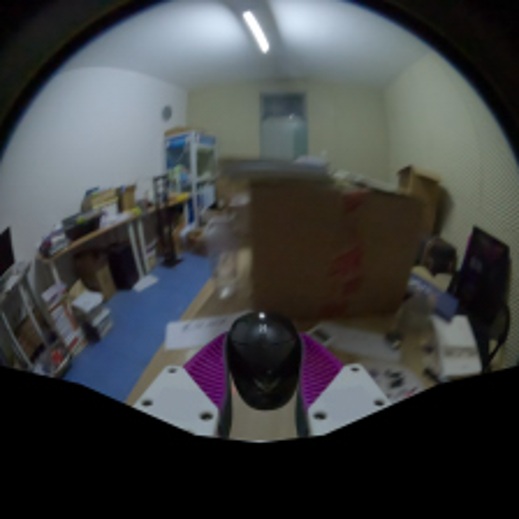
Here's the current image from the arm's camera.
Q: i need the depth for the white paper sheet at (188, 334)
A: 43.1 cm
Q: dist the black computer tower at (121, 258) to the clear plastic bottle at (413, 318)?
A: 230.0 cm
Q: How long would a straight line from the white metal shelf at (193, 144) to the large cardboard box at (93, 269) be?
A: 243.3 cm
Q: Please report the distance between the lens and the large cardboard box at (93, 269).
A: 149.5 cm
